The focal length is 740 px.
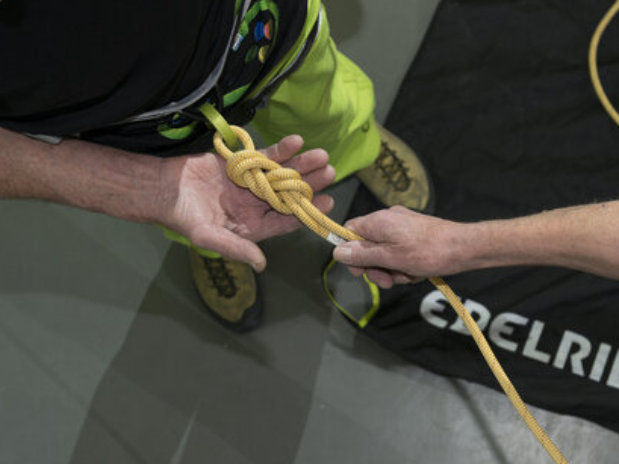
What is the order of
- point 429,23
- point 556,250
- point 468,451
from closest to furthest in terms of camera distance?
point 556,250, point 468,451, point 429,23

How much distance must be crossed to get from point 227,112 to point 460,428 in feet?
2.65

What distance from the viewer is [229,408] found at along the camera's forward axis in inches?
61.3

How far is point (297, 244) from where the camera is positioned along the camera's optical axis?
1640 millimetres

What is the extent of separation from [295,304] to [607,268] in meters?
0.84

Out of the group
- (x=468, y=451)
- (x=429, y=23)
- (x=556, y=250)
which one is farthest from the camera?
(x=429, y=23)

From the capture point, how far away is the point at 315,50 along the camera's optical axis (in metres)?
1.10

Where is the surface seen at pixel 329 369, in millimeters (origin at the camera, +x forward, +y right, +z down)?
(1556, 42, 289)

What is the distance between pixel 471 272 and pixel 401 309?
0.54 feet

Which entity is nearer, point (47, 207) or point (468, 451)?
point (468, 451)

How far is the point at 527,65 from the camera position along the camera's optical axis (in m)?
1.66

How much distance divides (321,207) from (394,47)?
80cm

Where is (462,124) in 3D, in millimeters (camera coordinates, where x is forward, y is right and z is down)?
(1647, 343, -242)

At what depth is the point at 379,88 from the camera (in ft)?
5.66

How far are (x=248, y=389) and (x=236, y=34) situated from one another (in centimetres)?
84

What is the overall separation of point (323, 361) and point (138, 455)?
16.4 inches

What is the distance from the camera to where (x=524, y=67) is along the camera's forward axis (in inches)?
65.5

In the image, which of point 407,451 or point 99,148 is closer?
point 99,148

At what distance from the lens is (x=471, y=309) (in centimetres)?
152

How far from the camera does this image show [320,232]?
1.03 metres

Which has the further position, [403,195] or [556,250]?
[403,195]

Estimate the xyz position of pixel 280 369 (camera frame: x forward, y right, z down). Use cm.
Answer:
(157, -6, 29)

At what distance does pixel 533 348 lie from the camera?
148cm
